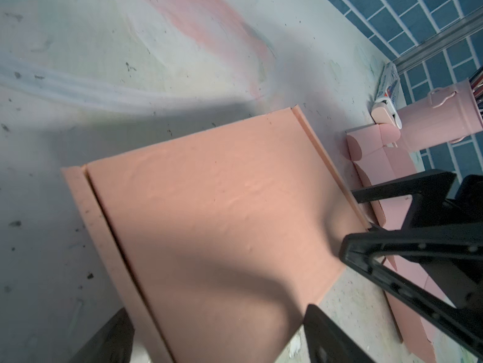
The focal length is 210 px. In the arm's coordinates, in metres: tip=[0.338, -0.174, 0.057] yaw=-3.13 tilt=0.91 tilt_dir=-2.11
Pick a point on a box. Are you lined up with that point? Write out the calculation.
Box: at (217, 217)
Where the gripper would land if it went straight down: (215, 315)
Error right in the image ≈ -0.004 m
Error up in the image ≈ 0.040 m
Image right, in the arm's axes = (cos(yaw), sin(yaw)) = (cos(-3.13), sin(-3.13)) = (-1.000, -0.012)
Image up, in the arm's axes = (-sin(yaw), cos(yaw)) = (0.012, -1.000)
Move = error right × image right + error up × image up = -0.004 × (-1.000, -0.012) + 0.040 × (0.012, -1.000) = (0.004, -0.040) m
Goal = tip + move = (0.338, -0.174) + (0.004, -0.040) = (0.342, -0.214) m
Distance to move = √(0.004² + (-0.040)²) = 0.040 m
Lined up (within 0.02 m)? 0.040 ≥ 0.02, so no
